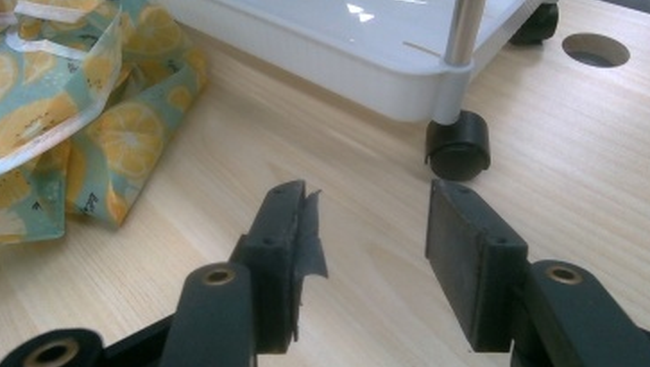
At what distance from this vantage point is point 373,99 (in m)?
0.21

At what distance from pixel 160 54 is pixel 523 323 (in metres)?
0.28

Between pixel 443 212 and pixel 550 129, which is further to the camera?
pixel 550 129

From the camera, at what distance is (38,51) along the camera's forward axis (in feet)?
0.70

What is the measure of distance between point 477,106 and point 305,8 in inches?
6.07

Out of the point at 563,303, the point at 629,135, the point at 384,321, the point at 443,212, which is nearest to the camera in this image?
the point at 563,303

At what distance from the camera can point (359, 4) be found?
30.6 centimetres

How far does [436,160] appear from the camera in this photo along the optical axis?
222 mm

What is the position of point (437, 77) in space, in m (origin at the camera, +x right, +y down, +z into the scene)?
(0.054, -0.051, 0.186)

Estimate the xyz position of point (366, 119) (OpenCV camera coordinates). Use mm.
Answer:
(29, -45, 269)

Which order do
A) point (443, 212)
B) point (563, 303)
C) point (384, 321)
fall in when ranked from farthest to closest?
point (384, 321) → point (443, 212) → point (563, 303)

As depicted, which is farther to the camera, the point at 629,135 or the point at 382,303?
the point at 629,135

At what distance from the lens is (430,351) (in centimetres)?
17.3

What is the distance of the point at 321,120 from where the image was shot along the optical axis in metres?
0.27

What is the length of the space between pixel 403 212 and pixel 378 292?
0.166 feet

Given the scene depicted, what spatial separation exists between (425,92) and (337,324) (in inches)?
4.78

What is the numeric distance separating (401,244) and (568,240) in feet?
0.29

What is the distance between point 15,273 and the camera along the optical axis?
21.4cm

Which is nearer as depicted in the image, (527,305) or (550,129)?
(527,305)

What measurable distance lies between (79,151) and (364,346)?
0.19 metres

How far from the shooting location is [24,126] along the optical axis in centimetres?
19.8

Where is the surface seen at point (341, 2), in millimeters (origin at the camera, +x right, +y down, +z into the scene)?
(13, -144, 309)

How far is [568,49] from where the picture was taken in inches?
12.57
